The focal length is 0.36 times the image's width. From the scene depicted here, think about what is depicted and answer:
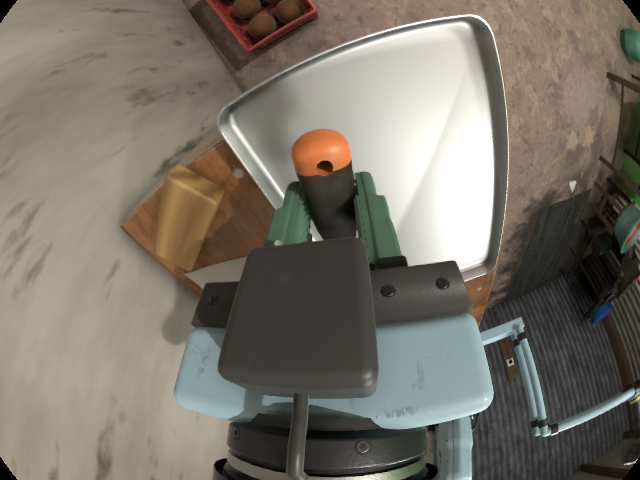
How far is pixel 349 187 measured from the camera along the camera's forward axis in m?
0.13

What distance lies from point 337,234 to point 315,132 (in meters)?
0.07

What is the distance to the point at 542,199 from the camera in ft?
3.78

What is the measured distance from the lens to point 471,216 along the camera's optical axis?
0.26 m

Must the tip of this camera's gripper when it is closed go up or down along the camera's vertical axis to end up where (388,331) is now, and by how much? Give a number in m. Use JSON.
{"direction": "down", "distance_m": 0.056}

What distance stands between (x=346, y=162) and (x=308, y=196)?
2.9 centimetres

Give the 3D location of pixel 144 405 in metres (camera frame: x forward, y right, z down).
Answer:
(0.234, -0.287, 0.271)

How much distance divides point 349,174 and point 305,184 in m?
0.02

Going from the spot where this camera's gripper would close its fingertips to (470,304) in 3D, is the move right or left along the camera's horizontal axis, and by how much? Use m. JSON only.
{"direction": "right", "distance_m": 0.037}

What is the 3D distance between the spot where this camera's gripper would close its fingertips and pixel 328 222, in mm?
25

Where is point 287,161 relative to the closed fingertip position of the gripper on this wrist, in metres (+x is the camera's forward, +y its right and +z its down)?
(0.071, -0.041, -0.048)

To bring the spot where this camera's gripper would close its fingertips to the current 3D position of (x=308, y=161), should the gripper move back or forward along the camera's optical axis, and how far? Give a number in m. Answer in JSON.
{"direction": "back", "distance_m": 0.044}

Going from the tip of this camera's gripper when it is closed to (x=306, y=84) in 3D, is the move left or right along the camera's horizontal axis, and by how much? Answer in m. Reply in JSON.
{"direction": "left", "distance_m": 0.020}

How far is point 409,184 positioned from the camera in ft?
0.78

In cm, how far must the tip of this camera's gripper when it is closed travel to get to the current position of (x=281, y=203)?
11.3

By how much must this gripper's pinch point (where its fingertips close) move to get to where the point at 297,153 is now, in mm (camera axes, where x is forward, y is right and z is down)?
(-43, -19, -12)

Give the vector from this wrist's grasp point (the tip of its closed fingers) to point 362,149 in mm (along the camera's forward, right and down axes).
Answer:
(59, 34, -57)

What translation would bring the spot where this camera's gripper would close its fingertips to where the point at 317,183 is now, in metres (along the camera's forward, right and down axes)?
(-0.035, -0.009, 0.002)

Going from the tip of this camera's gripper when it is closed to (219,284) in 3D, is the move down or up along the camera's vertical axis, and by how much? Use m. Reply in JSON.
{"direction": "down", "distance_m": 0.049}

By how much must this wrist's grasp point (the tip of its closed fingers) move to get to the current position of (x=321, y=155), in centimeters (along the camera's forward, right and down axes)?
(-4.6, -0.7, -1.0)
